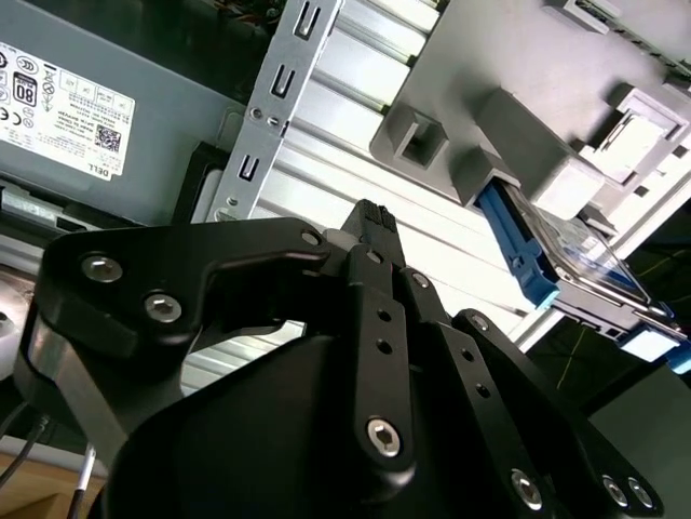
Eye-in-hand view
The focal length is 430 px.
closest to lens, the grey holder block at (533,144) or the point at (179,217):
the point at (179,217)
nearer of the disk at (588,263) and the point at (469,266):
the disk at (588,263)
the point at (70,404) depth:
7.3 centimetres
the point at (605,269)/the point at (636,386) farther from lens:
the point at (636,386)
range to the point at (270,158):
17.2 centimetres
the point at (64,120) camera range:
17.9 centimetres
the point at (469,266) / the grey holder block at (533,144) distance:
19.2 centimetres
